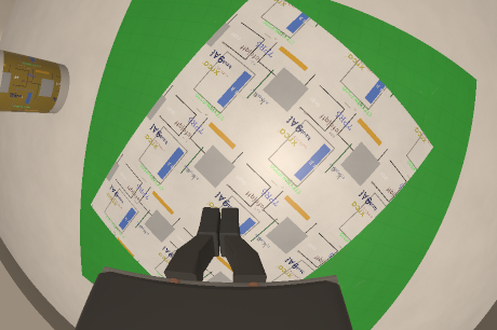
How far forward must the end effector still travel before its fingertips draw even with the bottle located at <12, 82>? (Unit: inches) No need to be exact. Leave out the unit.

2

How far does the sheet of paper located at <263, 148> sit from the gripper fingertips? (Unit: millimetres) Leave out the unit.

66

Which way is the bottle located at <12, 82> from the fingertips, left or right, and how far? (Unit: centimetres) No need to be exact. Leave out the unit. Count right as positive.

-22

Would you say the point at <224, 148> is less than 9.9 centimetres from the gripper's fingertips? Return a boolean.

True

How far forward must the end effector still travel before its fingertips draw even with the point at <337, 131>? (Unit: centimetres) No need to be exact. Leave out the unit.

5

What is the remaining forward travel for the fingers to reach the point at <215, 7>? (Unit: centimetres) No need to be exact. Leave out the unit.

11

